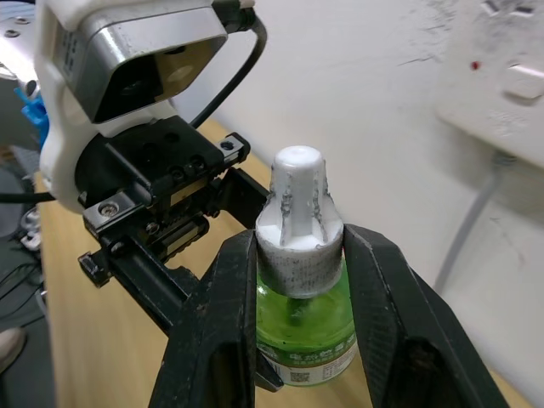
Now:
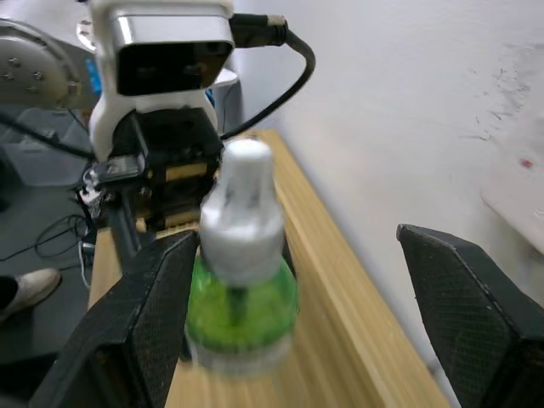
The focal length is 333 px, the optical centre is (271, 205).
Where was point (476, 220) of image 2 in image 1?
[435, 143]
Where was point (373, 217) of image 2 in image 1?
[334, 173]
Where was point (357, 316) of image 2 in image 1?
hidden
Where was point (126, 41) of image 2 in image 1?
moved
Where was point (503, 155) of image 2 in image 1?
[448, 65]
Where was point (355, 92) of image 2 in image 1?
[284, 52]
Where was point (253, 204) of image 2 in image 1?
moved
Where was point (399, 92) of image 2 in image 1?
[327, 38]
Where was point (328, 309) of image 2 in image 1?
hidden
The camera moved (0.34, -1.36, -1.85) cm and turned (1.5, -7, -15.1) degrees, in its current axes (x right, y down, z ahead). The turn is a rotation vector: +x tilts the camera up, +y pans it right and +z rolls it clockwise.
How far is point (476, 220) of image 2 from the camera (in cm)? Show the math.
In image 1: (435, 143)
Lens distortion: small
Corrected for the turn = (435, 143) rotated by (-1.5, 7, 15.1) degrees = (499, 201)
Disparity in x = 499 - 476 = 23 px
Pixels from centre = 499 - 271 = 228 px
Depth = (focal length · move right - pixels from centre · move ahead) / disparity = (333 · 0.34 - 228 · (-1.85)) / 23 = (113.22 - (-421.8)) / 23 = 535.02 / 23 = 23.3 cm
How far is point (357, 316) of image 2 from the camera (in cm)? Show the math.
In image 1: hidden, so can't triangulate
Depth ≈ 30.7 cm
